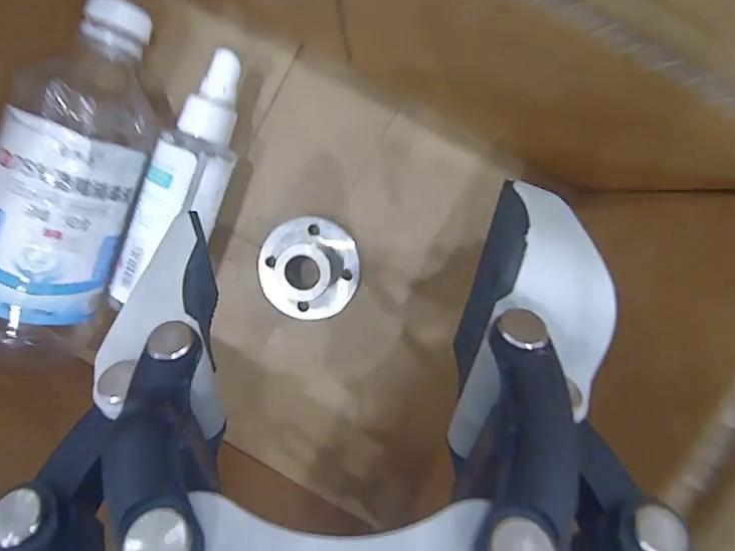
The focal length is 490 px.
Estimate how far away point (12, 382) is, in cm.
23.9
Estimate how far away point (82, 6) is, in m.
0.254
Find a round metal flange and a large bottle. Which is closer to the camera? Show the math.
Round metal flange: at (308, 265), depth ≈ 26.8 cm
Large bottle: at (79, 129), depth ≈ 21.6 cm
Comparison: 21.6 < 26.8
Closer to the camera: large bottle
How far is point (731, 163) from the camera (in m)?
0.124
